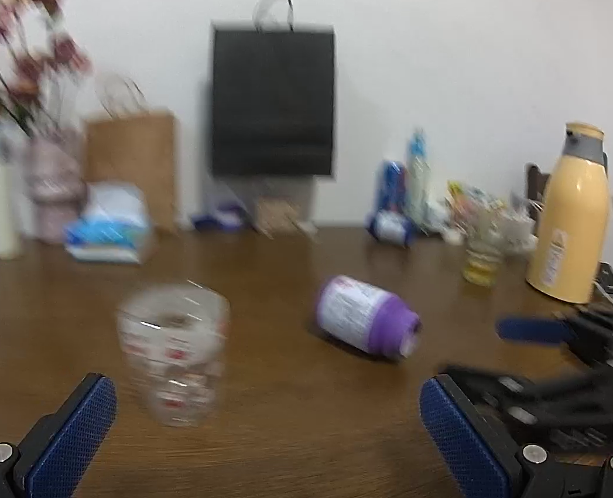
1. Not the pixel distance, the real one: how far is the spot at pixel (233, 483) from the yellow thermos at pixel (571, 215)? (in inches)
Estimated: 24.0 inches.
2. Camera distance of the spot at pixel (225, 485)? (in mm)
Approximately 187 millimetres.
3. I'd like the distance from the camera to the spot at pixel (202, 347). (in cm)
Estimated at 20.8 centimetres.
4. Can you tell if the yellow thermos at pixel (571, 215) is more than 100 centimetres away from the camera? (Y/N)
N.
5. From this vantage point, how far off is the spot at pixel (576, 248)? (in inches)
19.2 inches.
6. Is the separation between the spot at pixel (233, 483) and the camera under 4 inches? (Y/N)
N.
